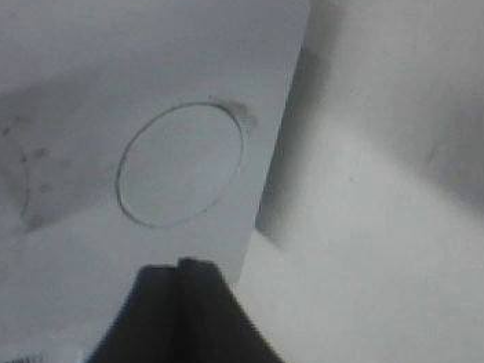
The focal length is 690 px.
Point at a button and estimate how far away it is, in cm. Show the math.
Pixel: (177, 166)
Endpoints: (124, 212), (234, 118)
Size in the image = √((234 - 124)² + (212 - 118)²) = 145 px
Real size ≈ 3.4 cm
Depth = focal length · real size / size in the image = 690 · 3.4 / 145 = 16.2 cm
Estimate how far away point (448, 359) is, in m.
0.155
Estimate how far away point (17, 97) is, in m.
0.134
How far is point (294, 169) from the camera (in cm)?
19.7
